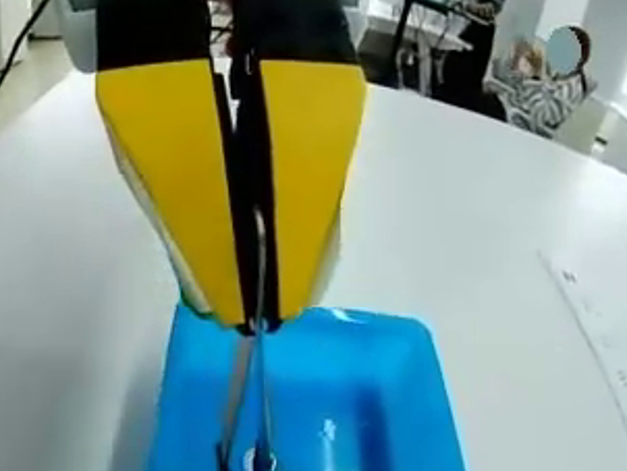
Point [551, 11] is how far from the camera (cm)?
330.7 centimeters
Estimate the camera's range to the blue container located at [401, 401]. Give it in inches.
8.1 inches
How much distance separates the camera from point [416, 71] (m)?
2.257 meters
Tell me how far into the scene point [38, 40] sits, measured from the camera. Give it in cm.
322.9 centimeters
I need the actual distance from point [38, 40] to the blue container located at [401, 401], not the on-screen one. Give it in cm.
440.8 centimeters
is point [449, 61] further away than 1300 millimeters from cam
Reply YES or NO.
YES
